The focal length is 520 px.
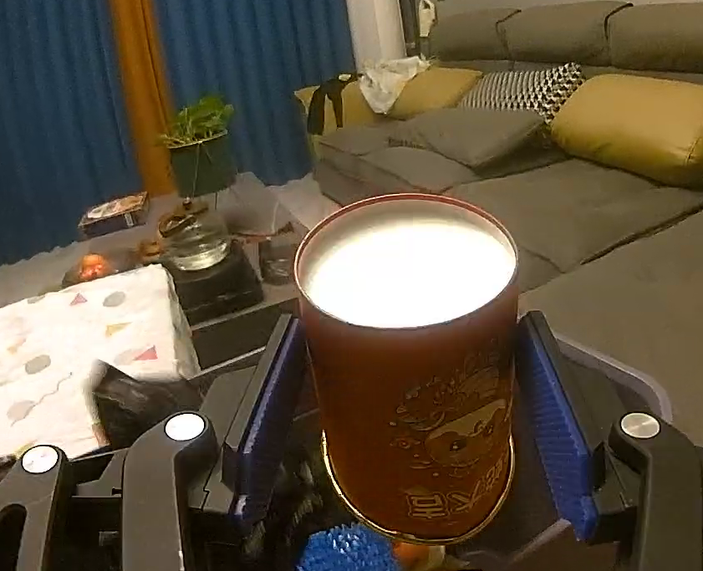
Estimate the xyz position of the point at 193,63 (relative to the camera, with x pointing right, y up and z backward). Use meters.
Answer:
(-1.048, 1.372, -2.987)

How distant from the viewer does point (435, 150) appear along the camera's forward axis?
1.86 metres

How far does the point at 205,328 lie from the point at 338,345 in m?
0.95

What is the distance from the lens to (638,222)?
1.10 m

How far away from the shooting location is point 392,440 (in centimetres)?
12.1

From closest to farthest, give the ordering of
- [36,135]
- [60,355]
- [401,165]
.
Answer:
[60,355], [401,165], [36,135]

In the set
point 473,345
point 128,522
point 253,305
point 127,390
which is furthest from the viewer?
point 253,305

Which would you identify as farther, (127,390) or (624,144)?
(624,144)

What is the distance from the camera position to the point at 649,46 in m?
1.41

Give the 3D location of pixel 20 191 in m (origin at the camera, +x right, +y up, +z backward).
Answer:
(-2.168, 0.509, -2.818)

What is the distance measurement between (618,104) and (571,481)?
1651 millimetres

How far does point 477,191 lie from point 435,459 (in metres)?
1.45

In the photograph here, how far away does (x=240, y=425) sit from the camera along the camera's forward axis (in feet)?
0.28

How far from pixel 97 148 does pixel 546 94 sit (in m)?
2.66

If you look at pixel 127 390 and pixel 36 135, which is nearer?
pixel 127 390

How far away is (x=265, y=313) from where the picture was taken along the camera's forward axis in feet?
3.51

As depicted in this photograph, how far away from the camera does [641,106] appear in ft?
4.31

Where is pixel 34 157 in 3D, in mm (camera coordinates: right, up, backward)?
(-2054, 718, -2787)

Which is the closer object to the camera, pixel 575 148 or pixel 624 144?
pixel 624 144

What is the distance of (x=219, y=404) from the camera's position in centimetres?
9.5

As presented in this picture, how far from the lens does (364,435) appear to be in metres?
0.12

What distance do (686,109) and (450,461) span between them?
1490 mm

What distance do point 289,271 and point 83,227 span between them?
1.02 metres
